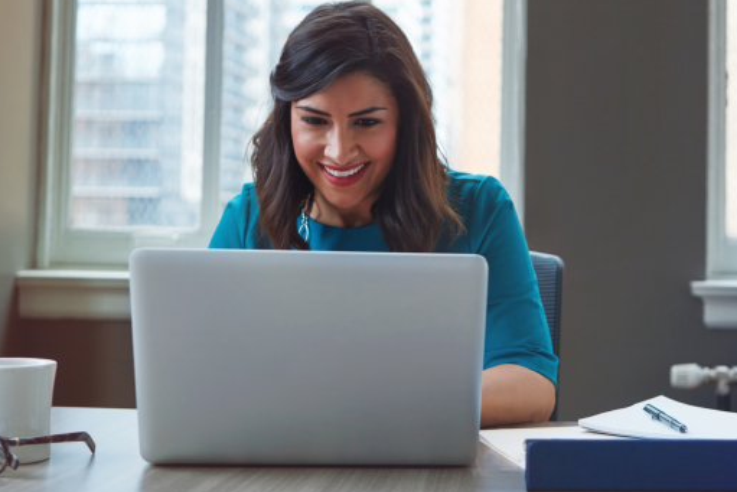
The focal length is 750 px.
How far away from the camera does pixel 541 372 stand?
1.11 m

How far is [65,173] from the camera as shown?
2.29m

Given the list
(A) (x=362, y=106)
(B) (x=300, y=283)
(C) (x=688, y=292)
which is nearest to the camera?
(B) (x=300, y=283)

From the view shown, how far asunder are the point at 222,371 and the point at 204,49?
183 cm

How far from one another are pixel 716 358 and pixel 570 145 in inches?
26.8

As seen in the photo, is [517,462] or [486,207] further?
[486,207]

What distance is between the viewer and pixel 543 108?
2.02m

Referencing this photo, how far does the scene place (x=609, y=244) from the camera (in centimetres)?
200

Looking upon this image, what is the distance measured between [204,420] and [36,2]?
1.96 meters

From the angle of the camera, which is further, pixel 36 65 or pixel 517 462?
pixel 36 65

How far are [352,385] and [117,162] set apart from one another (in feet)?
6.11

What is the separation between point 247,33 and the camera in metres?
2.29

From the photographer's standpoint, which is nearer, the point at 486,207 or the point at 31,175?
the point at 486,207

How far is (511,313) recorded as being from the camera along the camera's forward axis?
117cm

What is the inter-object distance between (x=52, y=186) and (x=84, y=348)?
0.52 meters

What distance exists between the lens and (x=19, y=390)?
71cm

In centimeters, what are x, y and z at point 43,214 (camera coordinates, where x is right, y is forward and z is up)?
(-98, 225, 10)

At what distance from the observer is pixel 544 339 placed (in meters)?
1.15

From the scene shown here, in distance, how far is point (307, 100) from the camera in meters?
1.29

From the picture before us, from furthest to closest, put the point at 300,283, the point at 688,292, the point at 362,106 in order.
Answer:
the point at 688,292, the point at 362,106, the point at 300,283

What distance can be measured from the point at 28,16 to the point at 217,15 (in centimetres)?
54

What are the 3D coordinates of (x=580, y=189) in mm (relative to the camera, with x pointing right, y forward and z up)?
(568, 2006, 151)

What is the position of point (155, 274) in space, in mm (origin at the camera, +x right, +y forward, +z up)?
(-184, 644, -25)
